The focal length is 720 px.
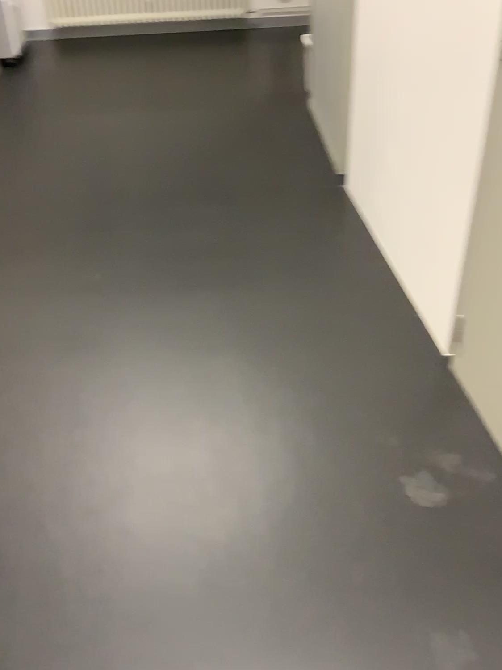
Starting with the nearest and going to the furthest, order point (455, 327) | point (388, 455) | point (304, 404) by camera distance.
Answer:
point (388, 455) → point (304, 404) → point (455, 327)

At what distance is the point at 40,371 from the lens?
7.29 ft

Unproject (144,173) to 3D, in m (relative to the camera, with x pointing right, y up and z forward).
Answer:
(-0.51, 0.78, 3.45)

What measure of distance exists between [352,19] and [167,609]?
2355mm

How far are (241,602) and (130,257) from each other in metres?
1.58

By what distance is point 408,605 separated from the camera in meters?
1.52

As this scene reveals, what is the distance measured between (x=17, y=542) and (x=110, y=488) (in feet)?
0.82

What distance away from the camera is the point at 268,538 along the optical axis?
5.50ft

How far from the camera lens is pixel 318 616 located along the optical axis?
4.96 feet

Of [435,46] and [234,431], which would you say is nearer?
[234,431]

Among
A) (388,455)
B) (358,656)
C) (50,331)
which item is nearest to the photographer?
(358,656)

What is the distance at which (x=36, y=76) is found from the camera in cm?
486

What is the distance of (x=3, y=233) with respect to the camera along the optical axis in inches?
118

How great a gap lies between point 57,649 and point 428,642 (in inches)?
29.6

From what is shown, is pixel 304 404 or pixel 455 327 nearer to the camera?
pixel 304 404

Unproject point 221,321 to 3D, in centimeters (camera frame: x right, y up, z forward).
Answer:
(-10, 5, 241)

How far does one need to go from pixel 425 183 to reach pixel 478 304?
555 millimetres

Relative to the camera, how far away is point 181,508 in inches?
69.3

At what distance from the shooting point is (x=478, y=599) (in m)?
1.53

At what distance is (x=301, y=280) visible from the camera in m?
2.61

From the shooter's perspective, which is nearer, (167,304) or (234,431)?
(234,431)

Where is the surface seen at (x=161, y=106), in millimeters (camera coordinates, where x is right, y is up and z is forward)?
(-535, 1358, 4245)

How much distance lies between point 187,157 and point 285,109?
0.84m
